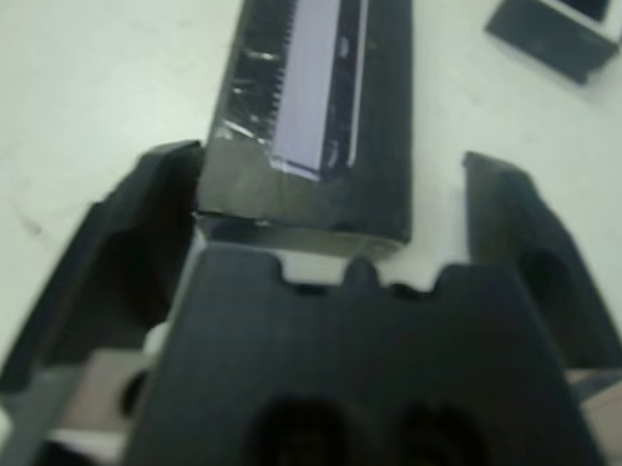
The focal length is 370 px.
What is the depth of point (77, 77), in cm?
12.0
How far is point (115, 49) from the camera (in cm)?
12.6
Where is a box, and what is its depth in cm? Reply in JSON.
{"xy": [308, 170], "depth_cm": 9.2}
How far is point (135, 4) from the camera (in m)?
0.14
